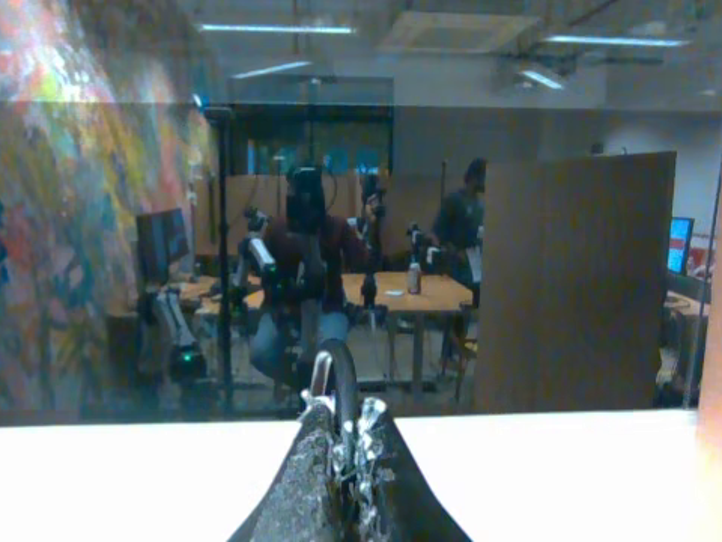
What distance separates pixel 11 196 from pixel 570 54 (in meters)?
0.842

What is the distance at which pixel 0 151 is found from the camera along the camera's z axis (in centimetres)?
67.1

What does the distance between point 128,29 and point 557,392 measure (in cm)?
86.8

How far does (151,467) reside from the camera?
641mm

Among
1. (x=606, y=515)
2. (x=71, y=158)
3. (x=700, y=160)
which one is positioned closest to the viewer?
(x=606, y=515)

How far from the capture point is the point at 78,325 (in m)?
0.730

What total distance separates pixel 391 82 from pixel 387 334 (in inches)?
15.24

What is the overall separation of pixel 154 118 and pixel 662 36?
746 millimetres

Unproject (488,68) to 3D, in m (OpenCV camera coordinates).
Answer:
(0.186, -0.297, 0.721)

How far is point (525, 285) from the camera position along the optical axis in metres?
0.783

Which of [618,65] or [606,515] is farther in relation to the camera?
[618,65]

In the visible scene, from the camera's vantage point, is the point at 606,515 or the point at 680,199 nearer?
the point at 606,515

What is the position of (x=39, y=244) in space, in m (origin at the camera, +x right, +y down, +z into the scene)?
(-0.477, -0.039, 0.700)

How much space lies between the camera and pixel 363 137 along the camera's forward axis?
72.8cm

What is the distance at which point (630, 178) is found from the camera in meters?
0.748

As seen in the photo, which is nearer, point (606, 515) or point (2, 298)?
point (606, 515)

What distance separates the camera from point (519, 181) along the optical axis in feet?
2.458

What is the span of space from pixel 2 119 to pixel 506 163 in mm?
735

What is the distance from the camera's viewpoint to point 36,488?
0.622 m

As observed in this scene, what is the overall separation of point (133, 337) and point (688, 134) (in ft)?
2.924

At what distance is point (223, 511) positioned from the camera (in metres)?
0.627

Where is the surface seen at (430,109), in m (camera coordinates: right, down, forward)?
(0.103, -0.240, 0.726)

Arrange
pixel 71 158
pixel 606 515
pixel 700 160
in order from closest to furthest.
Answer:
pixel 606 515, pixel 71 158, pixel 700 160
